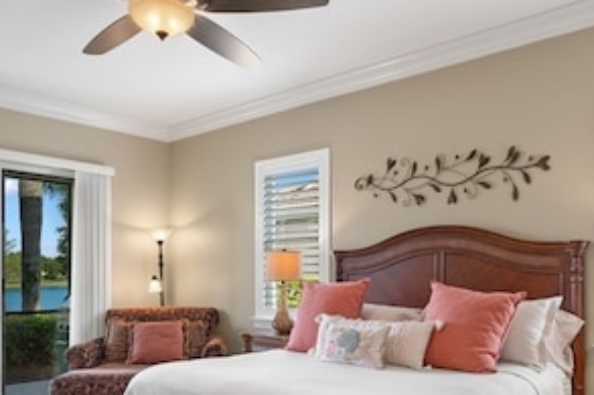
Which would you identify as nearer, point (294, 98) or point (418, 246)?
point (418, 246)

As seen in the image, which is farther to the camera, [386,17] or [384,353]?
[386,17]

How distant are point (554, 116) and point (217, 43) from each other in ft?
7.05

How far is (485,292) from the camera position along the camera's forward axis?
3.66 metres

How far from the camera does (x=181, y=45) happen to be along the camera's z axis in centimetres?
439

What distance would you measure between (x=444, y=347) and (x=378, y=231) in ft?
5.28

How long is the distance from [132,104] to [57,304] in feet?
6.99

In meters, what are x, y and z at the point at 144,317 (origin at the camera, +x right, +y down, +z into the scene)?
(-1.49, 1.21, 5.66)

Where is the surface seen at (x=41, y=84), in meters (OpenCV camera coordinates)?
(-2.17, -0.93, 5.30)

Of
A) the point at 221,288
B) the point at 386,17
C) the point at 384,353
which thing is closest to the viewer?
the point at 384,353

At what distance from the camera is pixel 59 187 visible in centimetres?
598

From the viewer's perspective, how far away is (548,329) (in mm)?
3219

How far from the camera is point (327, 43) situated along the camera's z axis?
169 inches

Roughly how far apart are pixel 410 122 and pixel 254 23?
1.38m

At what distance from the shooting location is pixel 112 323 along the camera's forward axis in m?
5.52

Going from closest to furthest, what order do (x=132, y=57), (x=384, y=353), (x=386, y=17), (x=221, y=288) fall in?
1. (x=384, y=353)
2. (x=386, y=17)
3. (x=132, y=57)
4. (x=221, y=288)

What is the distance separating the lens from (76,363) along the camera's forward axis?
16.5 feet

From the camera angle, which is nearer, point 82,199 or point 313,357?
point 313,357

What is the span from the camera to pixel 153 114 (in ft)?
20.3

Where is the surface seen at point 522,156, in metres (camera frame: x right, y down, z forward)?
(1.52, -0.26, 3.81)

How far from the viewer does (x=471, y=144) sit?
4.10 m

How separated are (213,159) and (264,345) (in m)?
2.25

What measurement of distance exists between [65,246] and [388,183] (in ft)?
11.1
